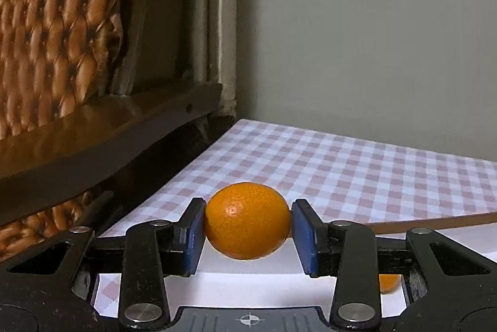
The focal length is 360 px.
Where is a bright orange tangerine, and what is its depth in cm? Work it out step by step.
Pixel: (246, 217)
Opposite edges: (247, 182), (247, 259)
Apparent size = 259 - 182 = 77 px
True size: about 2.9 cm
Distance = focal length * true size / apparent size = 360 * 2.9 / 77 = 13.6 cm
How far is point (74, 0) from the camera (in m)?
0.450
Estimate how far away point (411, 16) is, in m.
0.465
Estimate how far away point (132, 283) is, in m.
0.070
